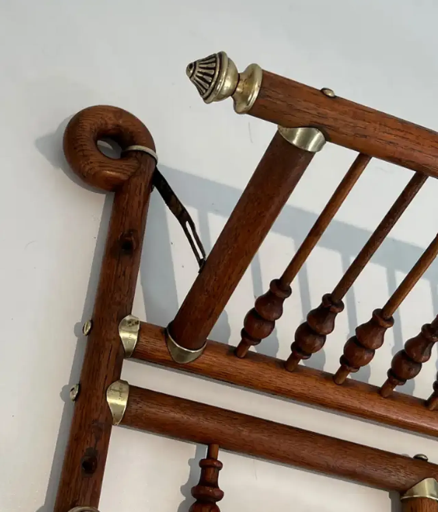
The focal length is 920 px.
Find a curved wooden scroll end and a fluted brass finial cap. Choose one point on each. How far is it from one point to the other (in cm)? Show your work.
Curved wooden scroll end: at (90, 151), depth ≈ 72.1 cm
Fluted brass finial cap: at (226, 80), depth ≈ 52.6 cm
Difference in the image plane ≈ 10.6 cm
Depth difference = 72.1 − 52.6 = 19.5 cm
Straight-line distance = √(difference in the image plane² + depth difference²) = √(10.6² + 19.5²) = 22.2 cm
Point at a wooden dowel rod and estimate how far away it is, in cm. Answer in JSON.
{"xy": [239, 242], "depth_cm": 59.6}
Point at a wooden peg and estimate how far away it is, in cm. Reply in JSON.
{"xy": [281, 287], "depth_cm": 65.8}
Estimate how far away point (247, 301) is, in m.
0.770
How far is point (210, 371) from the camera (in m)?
0.688
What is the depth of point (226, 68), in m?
0.525
